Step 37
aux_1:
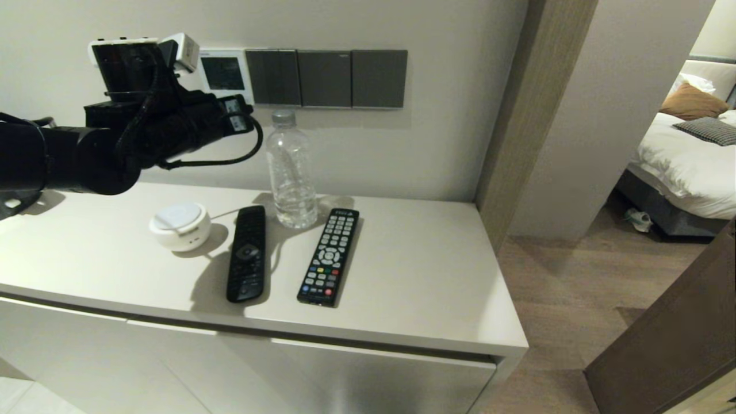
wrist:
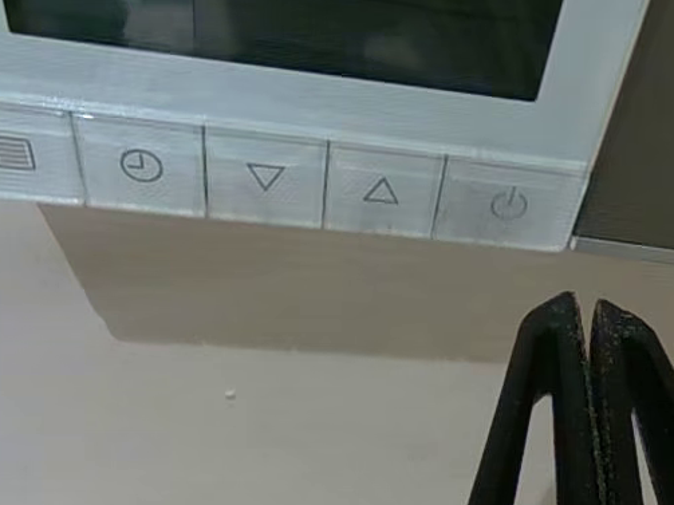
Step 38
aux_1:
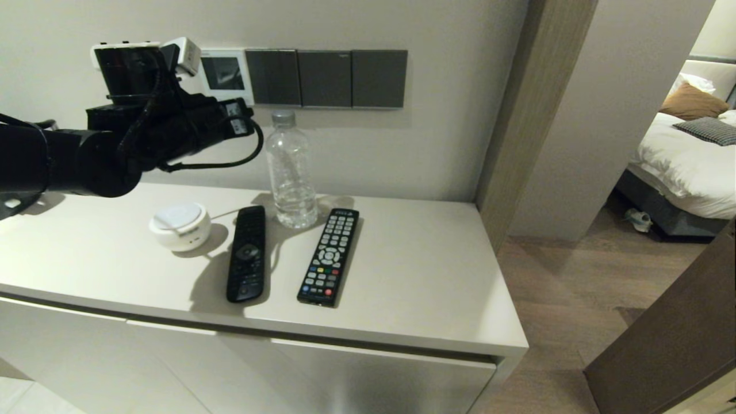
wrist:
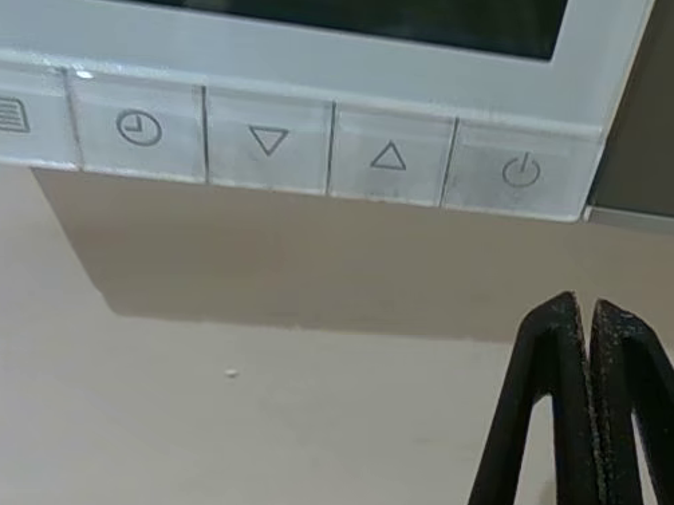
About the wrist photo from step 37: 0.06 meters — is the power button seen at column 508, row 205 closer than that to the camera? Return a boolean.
False
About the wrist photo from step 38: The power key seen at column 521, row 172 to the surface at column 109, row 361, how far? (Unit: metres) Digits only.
0.093
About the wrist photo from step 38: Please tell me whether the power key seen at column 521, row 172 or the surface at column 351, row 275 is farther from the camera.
surface at column 351, row 275
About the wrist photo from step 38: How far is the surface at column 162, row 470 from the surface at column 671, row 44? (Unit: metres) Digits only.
0.142
